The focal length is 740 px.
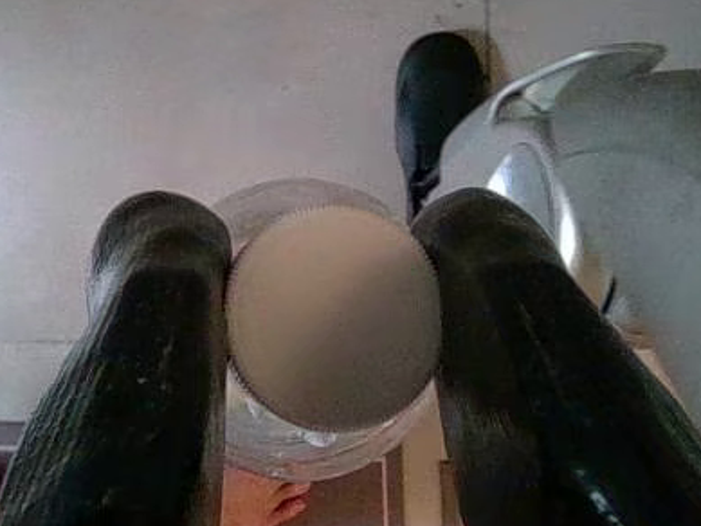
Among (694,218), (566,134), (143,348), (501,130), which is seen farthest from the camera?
(501,130)

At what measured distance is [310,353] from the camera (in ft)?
0.29

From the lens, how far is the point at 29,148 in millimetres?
637

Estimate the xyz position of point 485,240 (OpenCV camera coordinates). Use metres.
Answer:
(0.016, -0.003, 0.087)

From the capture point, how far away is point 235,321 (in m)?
0.09

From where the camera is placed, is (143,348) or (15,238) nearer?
(143,348)

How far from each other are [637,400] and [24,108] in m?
0.66

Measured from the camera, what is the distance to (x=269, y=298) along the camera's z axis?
8.8cm

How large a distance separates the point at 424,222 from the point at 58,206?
617 mm

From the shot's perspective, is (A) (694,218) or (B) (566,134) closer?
(A) (694,218)

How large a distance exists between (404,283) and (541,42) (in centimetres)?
53.8

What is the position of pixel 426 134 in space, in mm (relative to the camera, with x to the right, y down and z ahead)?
(58, -100, 566)

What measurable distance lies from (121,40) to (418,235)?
1.903ft

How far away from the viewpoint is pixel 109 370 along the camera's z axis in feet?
0.20

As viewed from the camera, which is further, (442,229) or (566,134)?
(566,134)

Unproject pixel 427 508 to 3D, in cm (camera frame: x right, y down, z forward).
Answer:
(7.0, 22.7, 71.4)

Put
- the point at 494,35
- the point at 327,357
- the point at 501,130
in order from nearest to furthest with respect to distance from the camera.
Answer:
the point at 327,357 < the point at 501,130 < the point at 494,35

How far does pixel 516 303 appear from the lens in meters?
0.08

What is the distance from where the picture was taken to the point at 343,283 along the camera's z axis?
0.294 feet

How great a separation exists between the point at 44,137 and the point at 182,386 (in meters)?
0.64

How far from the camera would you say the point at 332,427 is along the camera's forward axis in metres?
0.09

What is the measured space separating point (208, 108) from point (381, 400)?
56.9 cm

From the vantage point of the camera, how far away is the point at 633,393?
0.07 meters
